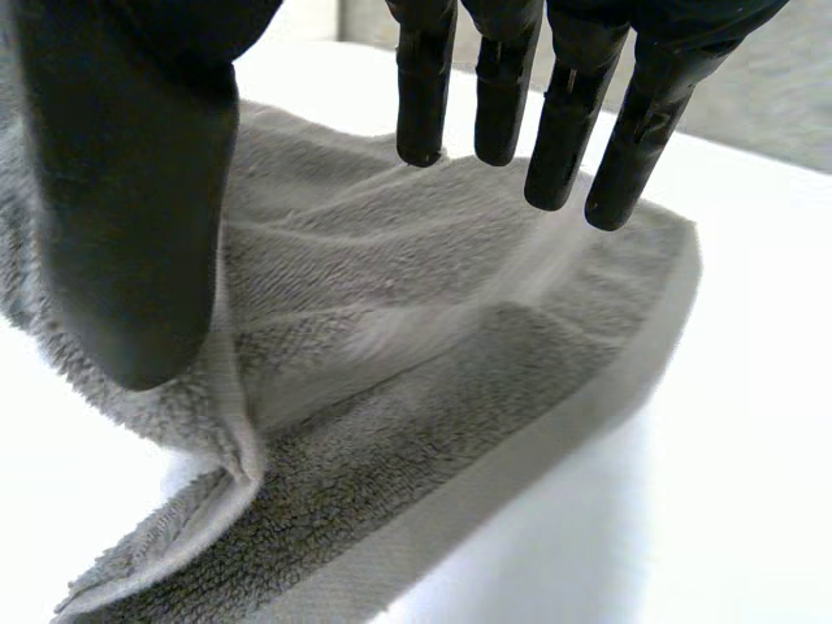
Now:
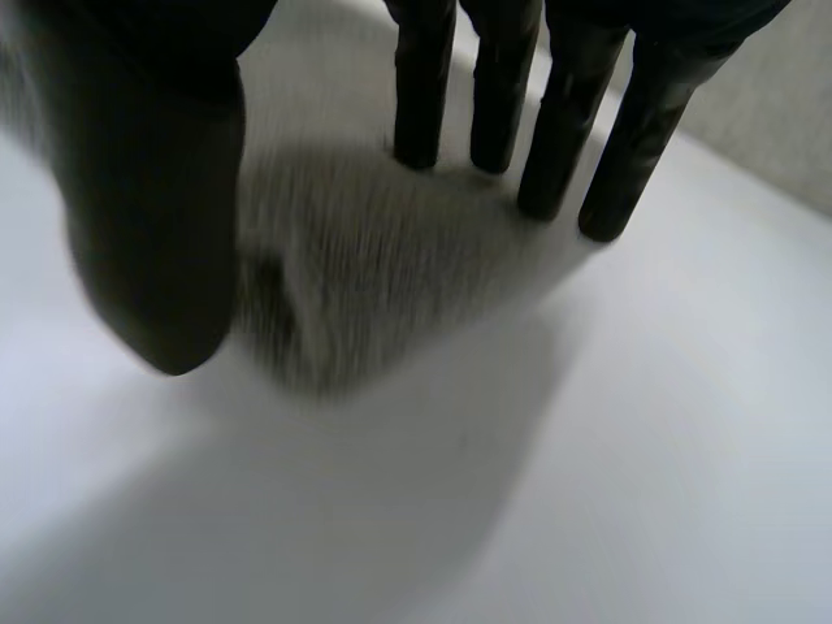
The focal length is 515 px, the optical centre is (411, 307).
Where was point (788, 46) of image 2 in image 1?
out of view
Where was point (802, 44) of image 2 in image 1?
out of view
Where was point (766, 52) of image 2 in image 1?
out of view
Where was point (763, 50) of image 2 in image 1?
out of view
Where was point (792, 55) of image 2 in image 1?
out of view
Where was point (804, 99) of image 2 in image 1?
out of view
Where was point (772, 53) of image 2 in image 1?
out of view
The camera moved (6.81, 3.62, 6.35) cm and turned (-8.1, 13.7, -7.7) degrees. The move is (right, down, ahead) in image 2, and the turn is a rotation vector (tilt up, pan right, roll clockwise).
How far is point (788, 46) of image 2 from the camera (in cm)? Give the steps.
Same point in image 1: out of view, so can't triangulate
Depth ≈ 48.6 cm
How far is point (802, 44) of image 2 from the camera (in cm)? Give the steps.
Same point in image 1: out of view, so can't triangulate
Depth ≈ 48.1 cm
